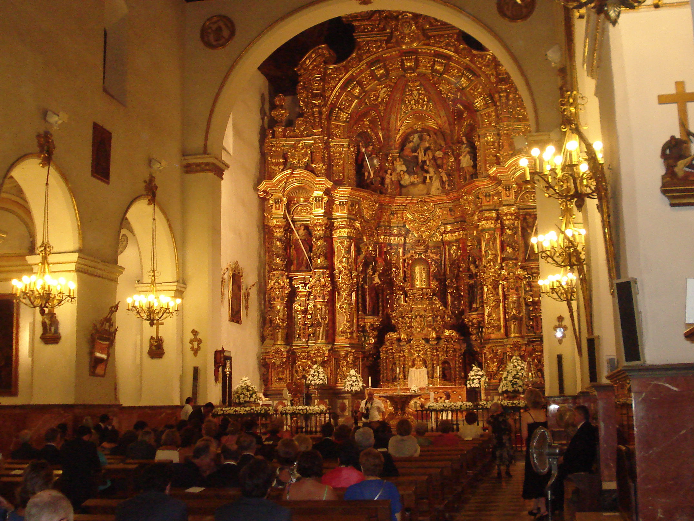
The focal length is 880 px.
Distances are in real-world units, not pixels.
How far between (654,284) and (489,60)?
58.8ft

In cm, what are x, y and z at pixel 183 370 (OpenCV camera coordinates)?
(-306, 204, 1655)

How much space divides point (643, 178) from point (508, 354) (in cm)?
1639

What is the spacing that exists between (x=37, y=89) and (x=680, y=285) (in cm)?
976

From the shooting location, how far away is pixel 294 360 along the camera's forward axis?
76.1 ft

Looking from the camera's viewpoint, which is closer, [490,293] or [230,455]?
[230,455]

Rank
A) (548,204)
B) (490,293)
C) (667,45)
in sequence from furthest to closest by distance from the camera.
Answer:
1. (490,293)
2. (548,204)
3. (667,45)

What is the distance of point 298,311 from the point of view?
23414mm

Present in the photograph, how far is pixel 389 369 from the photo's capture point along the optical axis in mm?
23784

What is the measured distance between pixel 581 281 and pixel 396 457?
3.57m

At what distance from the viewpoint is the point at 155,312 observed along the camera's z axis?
48.8ft

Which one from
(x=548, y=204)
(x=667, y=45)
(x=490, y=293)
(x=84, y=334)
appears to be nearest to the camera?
(x=667, y=45)

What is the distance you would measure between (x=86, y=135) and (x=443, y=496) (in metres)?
8.07

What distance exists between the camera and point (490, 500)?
38.4 ft

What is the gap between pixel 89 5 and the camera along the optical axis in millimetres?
14159

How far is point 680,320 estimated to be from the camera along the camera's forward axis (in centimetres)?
575

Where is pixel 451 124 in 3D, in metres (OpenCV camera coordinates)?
(2.99, -3.87, 24.96)

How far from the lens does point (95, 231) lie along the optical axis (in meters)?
13.9

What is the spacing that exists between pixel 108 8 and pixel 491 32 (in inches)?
282

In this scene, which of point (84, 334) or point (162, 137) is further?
point (162, 137)

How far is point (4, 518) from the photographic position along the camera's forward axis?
4.86 meters

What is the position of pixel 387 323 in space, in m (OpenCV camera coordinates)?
(1.15, 1.78, 24.82)
